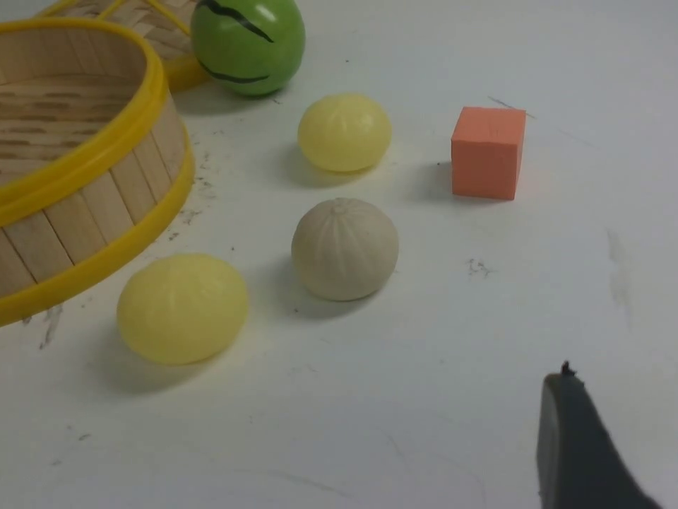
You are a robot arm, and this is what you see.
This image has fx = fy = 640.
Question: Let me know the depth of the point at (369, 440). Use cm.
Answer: That's 25.3 centimeters.

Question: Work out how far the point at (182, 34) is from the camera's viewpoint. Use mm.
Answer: Roughly 514 millimeters.

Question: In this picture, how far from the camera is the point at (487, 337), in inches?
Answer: Somewhere near 11.1 inches.

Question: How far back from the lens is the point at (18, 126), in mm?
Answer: About 423 millimeters from the camera.

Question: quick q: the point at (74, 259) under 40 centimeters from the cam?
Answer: yes

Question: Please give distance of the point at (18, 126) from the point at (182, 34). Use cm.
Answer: roughly 15.1 centimeters

